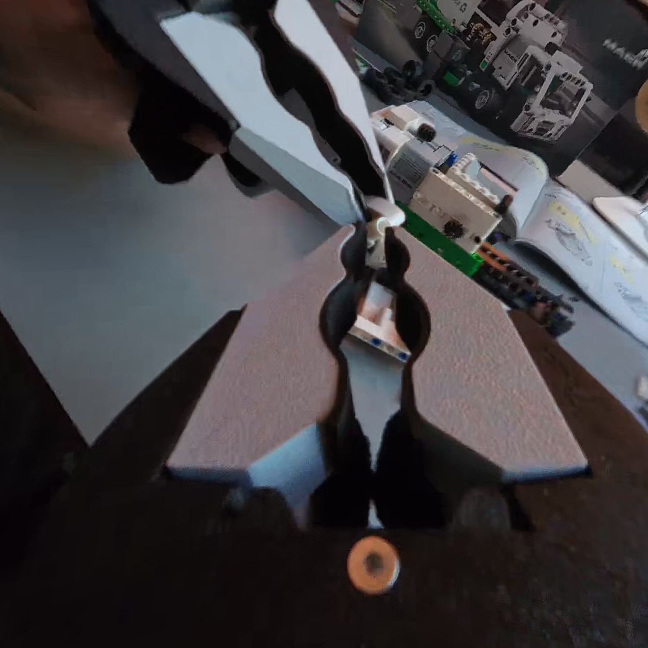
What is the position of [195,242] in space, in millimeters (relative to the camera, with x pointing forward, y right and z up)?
(235, -66, 47)

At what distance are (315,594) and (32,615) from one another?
3.3 cm

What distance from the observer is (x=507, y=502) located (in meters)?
0.061

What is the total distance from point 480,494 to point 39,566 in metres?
0.058

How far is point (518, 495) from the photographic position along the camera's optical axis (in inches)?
2.40

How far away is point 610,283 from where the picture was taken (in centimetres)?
38.3

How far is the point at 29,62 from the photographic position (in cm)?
17.8

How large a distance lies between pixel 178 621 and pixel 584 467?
5.6cm

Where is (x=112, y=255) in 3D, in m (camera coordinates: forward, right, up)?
(0.213, -0.097, 0.035)

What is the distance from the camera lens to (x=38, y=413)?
371 mm

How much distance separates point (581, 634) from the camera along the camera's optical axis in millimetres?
45

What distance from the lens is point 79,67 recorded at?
0.570 ft

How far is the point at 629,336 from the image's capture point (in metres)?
0.345

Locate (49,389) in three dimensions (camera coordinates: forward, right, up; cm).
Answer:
(17.3, -9.6, -2.1)

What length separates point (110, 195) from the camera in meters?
0.233
